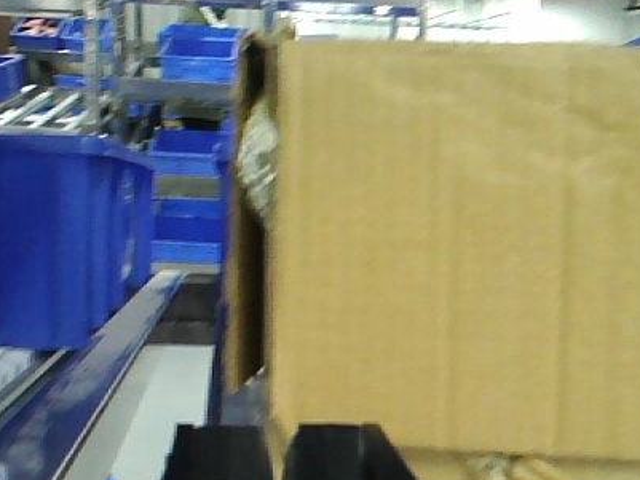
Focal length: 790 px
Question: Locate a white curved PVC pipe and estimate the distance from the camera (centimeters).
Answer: Not found.

Question: Can you tell how far the cardboard box at pixel (517, 246) is from the camera?
Answer: 31 centimeters.

